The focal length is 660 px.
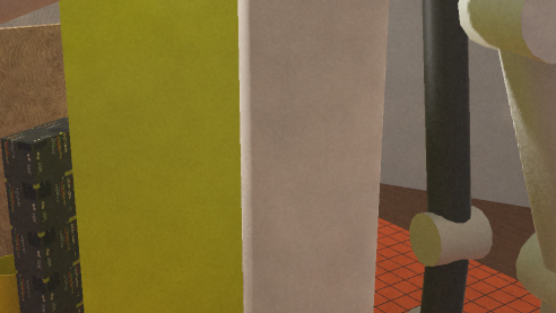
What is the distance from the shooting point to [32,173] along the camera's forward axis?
2.582ft

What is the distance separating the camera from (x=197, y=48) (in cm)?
53.0

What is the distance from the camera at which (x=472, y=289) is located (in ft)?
3.535

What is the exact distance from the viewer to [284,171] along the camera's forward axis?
0.371 metres

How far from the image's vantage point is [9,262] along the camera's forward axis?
0.958m

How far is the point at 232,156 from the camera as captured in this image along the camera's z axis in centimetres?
54.8
